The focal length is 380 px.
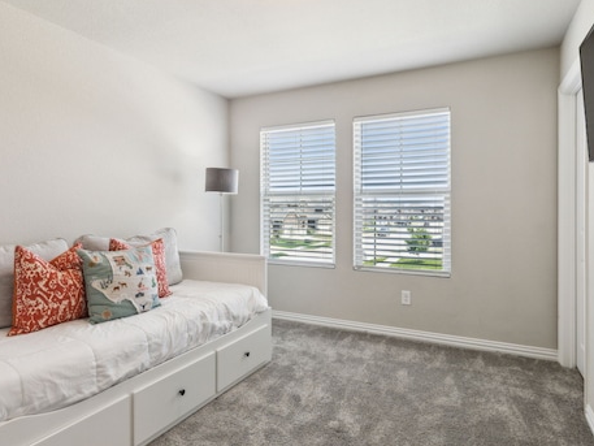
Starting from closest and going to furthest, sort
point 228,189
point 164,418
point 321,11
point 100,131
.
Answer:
point 164,418
point 321,11
point 100,131
point 228,189

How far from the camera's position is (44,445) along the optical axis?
1.50 metres

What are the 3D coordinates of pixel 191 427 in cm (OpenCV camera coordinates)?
(-57, 110, 209)

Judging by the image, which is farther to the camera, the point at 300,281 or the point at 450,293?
the point at 300,281

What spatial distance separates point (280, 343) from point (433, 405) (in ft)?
4.64

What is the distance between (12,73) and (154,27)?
920mm

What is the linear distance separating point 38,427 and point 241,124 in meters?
3.34

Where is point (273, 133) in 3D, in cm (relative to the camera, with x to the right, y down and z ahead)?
(-25, -97, 408)

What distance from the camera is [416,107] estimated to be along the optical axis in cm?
337

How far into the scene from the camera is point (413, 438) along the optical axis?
77.8 inches

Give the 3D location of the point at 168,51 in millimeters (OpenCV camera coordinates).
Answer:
(-1017, -1362, 2984)

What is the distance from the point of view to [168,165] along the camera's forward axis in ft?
11.4

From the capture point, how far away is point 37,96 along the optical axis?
248 cm

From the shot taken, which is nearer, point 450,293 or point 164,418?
point 164,418

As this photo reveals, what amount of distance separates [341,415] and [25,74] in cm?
285

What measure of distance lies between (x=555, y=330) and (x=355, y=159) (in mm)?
2163

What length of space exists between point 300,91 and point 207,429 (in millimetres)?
3116

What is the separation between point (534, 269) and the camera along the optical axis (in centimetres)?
300

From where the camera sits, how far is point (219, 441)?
1958mm

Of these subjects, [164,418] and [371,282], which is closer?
[164,418]

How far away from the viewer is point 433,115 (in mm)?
3312

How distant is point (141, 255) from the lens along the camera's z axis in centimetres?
239

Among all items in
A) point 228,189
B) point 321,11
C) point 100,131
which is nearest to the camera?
point 321,11
